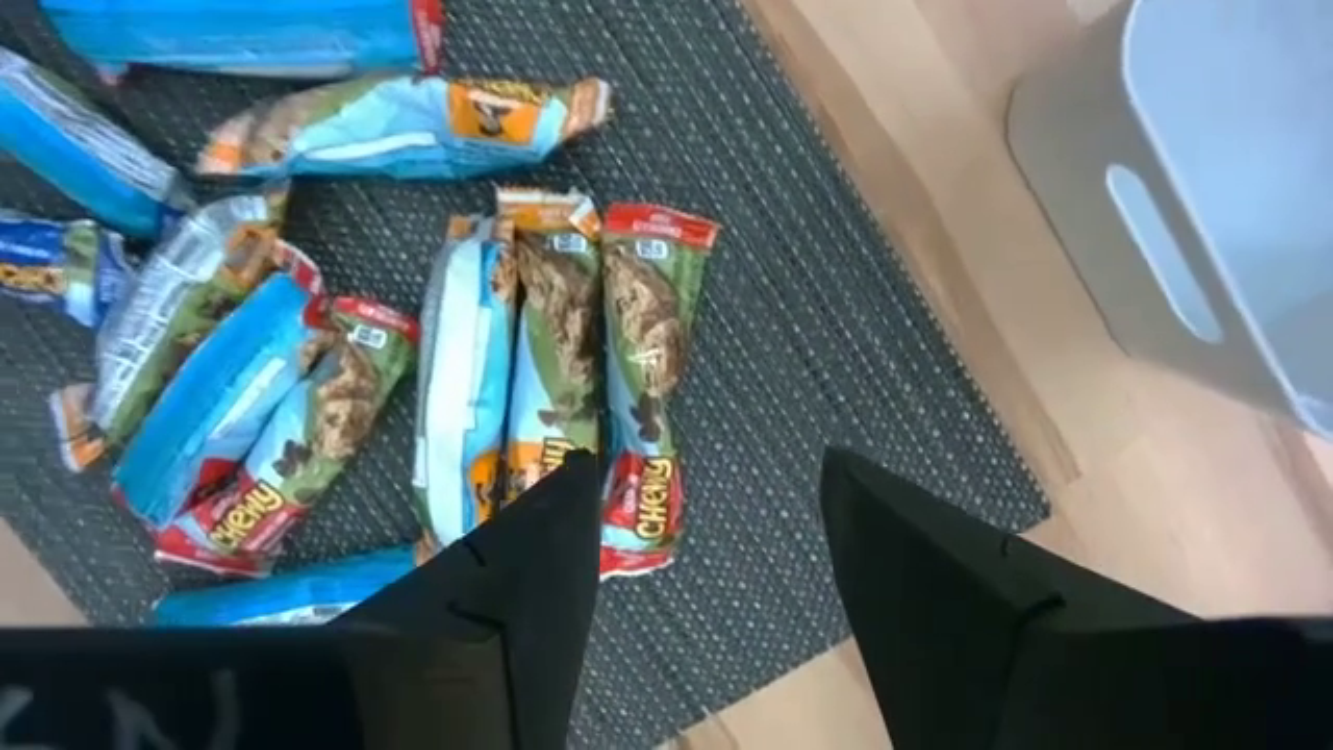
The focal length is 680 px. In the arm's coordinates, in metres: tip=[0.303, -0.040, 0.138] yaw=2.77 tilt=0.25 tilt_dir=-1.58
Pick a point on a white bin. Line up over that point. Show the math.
White bin: pixel (1211, 132)
Spot straight below the gripper: (725, 368)
Error right in the picture ≈ 0.166 m
Error up in the picture ≈ 0.085 m
Picture right, in the arm's axes = (cos(yaw), sin(yaw)) = (cos(2.77), sin(2.77)) = (-0.932, 0.363)
Picture up, in the arm's axes = (-sin(yaw), cos(yaw)) = (-0.363, -0.932)
Move = error right * picture right + error up * picture up = 0.166 * (-0.932, 0.363) + 0.085 * (-0.363, -0.932) = (-0.186, -0.019) m
Target = tip + move = (0.303, -0.040) + (-0.186, -0.019) = (0.117, -0.059) m
Distance to move = sqrt((-0.186)^2 + (-0.019)^2) = 0.187 m
Lined up before moving (within 0.02 m)? 0.187 >= 0.02, so no
